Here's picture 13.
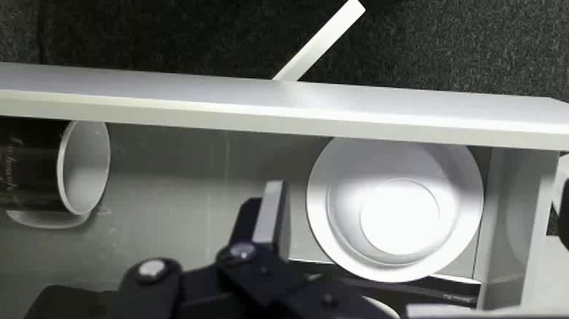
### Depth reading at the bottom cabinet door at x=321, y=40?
approx. 50.7 centimeters

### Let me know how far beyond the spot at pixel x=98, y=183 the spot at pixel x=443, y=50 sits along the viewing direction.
approx. 63.5 centimeters

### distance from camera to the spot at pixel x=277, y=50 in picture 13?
approx. 113.1 centimeters

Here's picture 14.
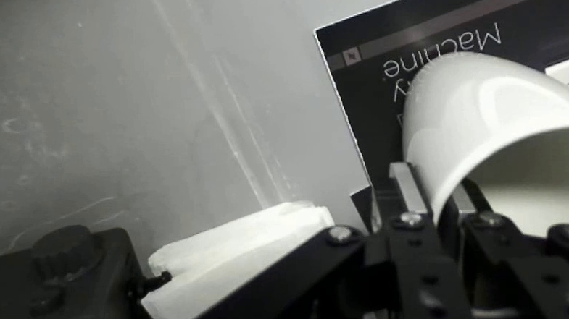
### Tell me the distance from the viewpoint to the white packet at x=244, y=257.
approx. 24.1 centimeters

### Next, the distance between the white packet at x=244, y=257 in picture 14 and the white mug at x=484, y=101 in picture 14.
approx. 13.5 centimeters

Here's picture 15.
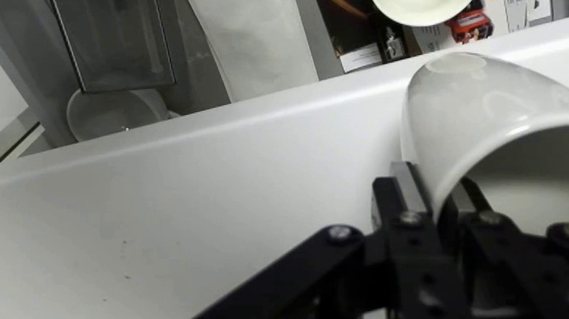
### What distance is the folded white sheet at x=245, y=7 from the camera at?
approx. 46.9 centimeters

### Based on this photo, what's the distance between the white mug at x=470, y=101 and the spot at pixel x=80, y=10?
approx. 37.2 centimeters

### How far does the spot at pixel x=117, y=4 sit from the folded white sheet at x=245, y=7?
approx. 11.2 centimeters

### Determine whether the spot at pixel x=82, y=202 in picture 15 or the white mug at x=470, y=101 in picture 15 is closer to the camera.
the white mug at x=470, y=101 in picture 15

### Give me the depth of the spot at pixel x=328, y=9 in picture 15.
approx. 47.9 centimeters

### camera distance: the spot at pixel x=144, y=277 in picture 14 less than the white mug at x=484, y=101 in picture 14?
no

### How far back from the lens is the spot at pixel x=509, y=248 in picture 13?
approx. 43.4 centimeters

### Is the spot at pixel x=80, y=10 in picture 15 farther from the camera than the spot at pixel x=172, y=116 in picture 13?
yes

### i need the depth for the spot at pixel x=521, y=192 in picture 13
approx. 41.7 centimeters

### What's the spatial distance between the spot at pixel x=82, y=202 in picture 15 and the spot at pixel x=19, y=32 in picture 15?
approx. 21.1 centimeters

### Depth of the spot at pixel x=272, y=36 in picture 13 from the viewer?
approx. 112.5 centimeters

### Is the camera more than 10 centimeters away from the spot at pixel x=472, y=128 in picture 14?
yes

